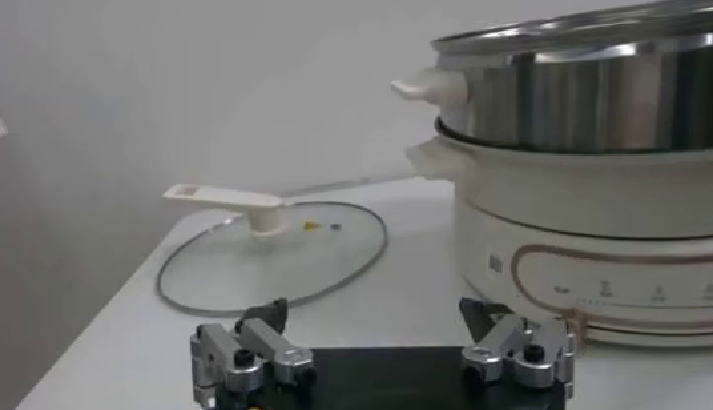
> how far away is pixel (x=146, y=248) from the camera in this shot
A rough figure will do.
around 801 mm
> How far off is pixel (x=659, y=246) from pixel (x=11, y=49)? A rough figure will do.
around 879 mm
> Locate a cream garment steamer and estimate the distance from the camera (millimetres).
No cream garment steamer in view, so I can't say.
> If I drew a straight line from pixel (x=73, y=175) to the shiny steamer near (x=615, y=88), how long would it be? A rough figure will do.
around 812 mm
